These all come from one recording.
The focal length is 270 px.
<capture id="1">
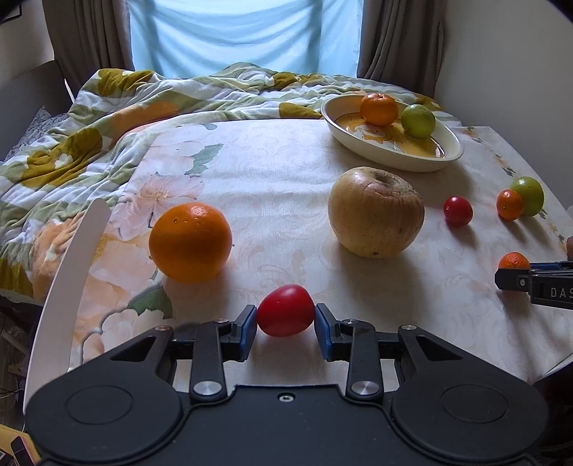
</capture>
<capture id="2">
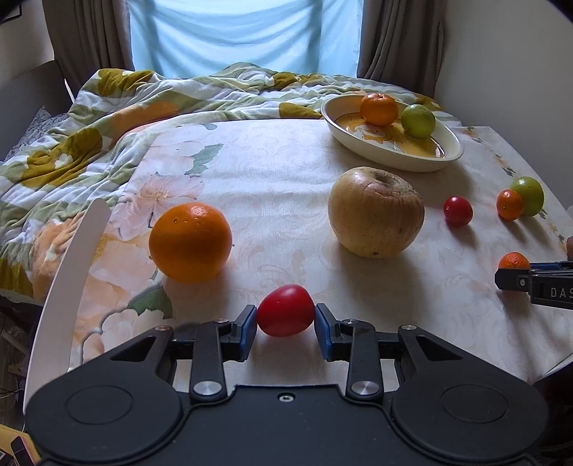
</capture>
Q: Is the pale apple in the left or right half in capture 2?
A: Right
